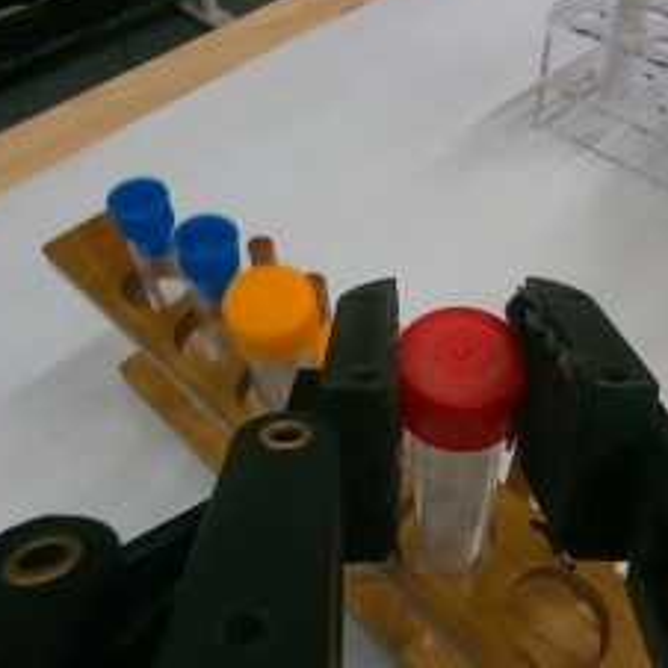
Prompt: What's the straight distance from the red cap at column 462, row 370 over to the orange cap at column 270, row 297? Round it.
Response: Roughly 7 cm.

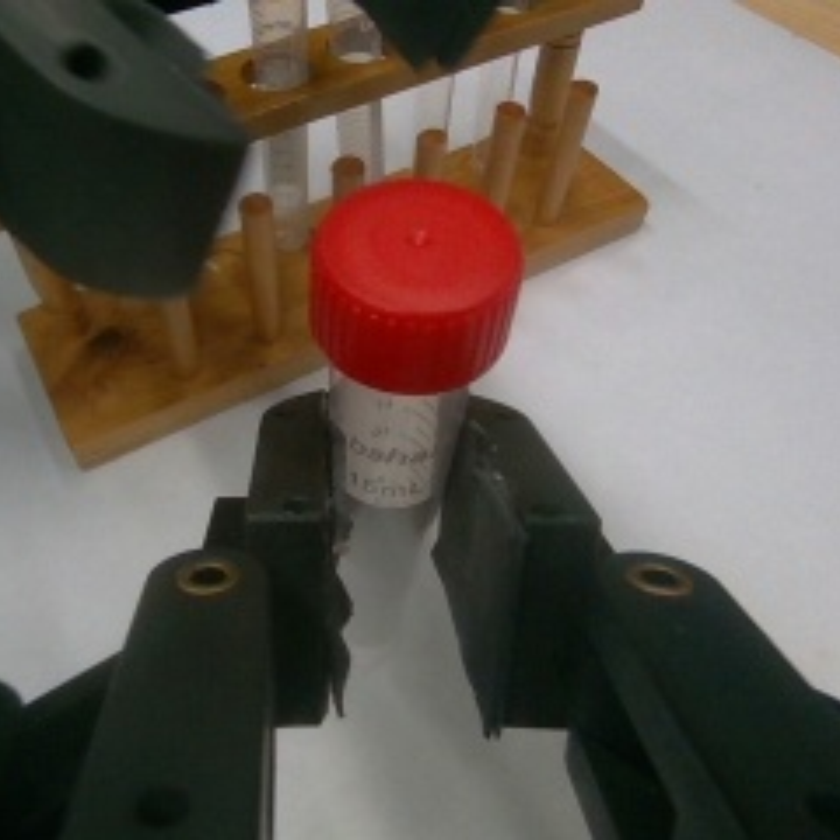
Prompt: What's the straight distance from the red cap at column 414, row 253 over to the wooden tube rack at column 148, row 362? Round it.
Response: Roughly 21 cm.

